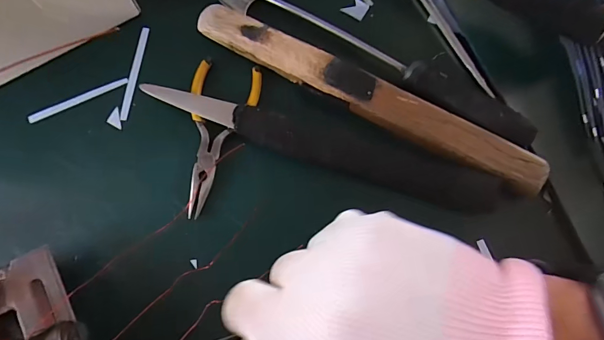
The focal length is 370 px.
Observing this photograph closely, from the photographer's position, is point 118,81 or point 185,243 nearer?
point 185,243

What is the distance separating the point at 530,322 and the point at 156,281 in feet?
0.732

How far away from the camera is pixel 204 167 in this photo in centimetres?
27.2

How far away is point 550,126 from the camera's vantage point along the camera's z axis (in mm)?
314

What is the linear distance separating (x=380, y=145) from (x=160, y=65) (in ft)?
0.611

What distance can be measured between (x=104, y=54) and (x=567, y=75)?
0.367m

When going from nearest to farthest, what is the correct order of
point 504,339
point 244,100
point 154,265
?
point 504,339 < point 154,265 < point 244,100

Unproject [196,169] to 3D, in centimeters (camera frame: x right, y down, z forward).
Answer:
(-7.8, 0.0, 27.3)

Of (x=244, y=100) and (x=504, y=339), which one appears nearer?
(x=504, y=339)

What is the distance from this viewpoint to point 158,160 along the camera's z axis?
28.0 cm

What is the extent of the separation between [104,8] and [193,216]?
0.567 ft

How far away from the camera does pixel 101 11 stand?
28.3 cm

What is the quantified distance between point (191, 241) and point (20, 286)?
0.350ft

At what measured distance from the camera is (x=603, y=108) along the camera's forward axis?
0.888ft

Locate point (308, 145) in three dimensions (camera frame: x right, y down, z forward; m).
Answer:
(0.005, -0.018, 0.269)

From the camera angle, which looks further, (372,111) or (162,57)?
(162,57)

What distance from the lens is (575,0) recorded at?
11.12 inches

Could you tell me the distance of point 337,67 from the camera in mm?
277

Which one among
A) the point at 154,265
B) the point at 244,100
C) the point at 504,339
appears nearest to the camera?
the point at 504,339

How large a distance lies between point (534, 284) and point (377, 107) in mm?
164

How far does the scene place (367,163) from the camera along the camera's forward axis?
0.269m

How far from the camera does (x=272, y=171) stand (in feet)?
0.882

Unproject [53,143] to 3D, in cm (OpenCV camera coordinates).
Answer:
(-19.1, -2.0, 28.4)
